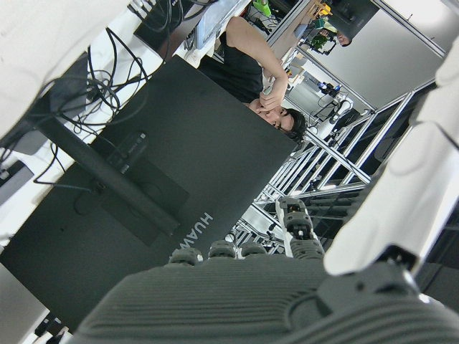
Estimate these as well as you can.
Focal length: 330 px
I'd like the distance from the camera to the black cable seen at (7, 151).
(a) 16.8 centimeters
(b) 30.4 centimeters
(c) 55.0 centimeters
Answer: c
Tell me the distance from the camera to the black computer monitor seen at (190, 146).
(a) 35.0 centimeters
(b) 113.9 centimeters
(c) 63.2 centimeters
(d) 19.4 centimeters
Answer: c
